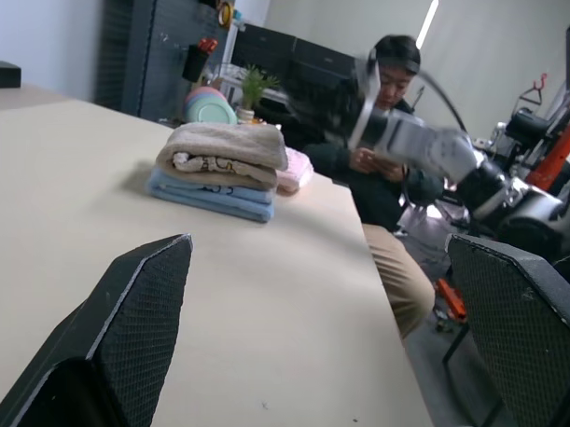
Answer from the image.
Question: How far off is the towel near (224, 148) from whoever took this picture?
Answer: I'd estimate 0.459 metres.

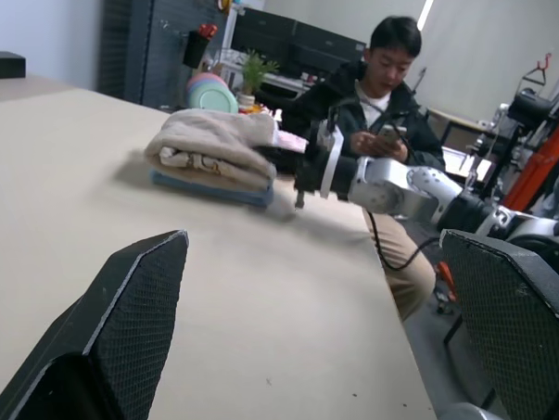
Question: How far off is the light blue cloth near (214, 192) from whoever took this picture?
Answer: I'd estimate 0.467 metres.

